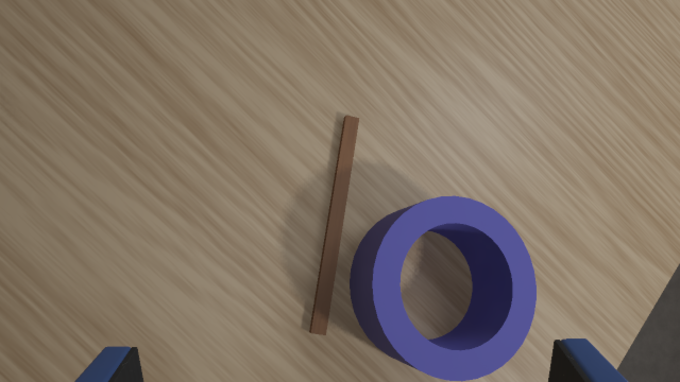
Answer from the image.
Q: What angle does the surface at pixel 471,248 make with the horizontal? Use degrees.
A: 90°
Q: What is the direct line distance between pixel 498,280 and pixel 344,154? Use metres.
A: 0.13 m
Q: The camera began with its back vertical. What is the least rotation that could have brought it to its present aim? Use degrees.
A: 72°
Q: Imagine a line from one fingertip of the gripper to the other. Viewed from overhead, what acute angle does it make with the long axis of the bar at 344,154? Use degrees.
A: 80°
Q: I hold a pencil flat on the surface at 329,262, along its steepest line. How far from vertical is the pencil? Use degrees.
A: 90°
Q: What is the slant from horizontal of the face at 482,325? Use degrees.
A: 90°
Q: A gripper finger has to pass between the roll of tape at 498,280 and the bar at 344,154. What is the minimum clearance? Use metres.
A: 0.01 m
